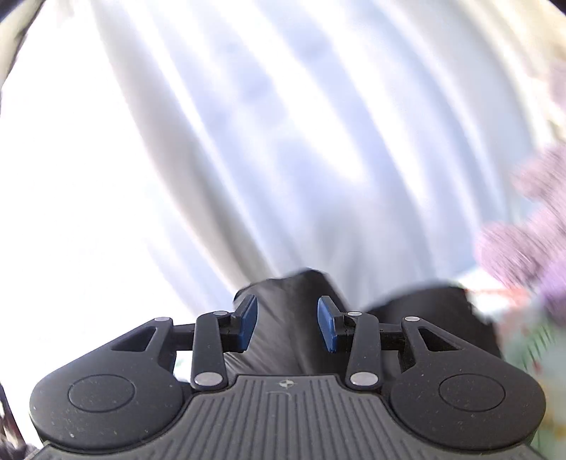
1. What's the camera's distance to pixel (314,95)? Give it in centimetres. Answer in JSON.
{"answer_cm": 42.3}
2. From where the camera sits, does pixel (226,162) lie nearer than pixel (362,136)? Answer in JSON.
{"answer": false}
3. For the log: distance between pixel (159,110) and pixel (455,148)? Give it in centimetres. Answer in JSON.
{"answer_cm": 60.8}
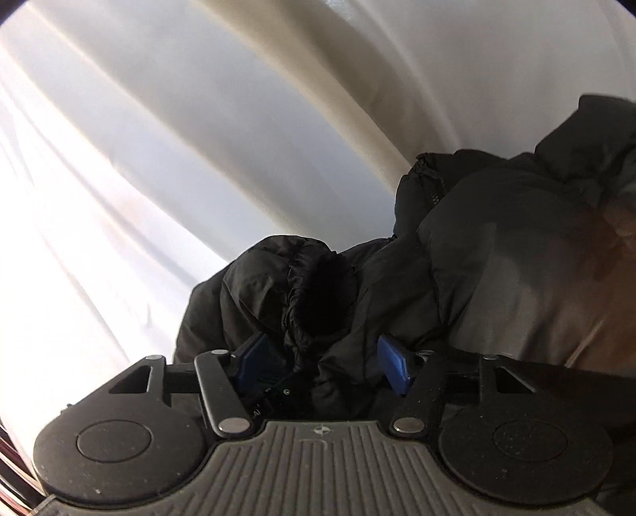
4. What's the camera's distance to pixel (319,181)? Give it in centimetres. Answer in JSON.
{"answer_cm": 47.6}
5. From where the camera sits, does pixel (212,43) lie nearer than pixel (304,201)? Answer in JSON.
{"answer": true}
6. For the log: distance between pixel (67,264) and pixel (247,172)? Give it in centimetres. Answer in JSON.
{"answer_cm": 75.1}
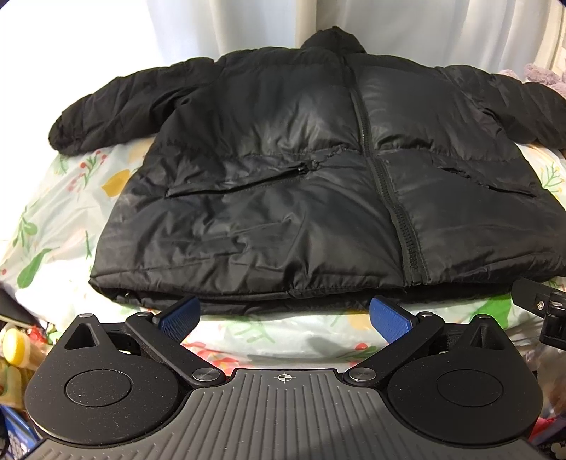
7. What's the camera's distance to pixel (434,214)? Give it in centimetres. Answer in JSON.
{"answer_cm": 24.4}
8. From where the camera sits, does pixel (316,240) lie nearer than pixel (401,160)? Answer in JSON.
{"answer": true}
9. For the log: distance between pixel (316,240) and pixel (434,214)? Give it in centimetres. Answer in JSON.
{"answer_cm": 13.1}
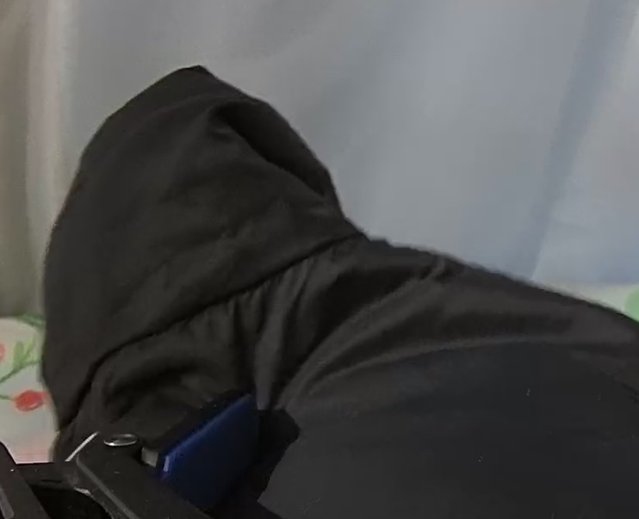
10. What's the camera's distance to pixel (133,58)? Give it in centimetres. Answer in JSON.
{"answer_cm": 34.6}
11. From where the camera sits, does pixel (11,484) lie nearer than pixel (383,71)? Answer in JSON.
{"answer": true}
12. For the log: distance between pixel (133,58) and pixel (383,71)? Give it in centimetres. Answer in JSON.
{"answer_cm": 14.7}
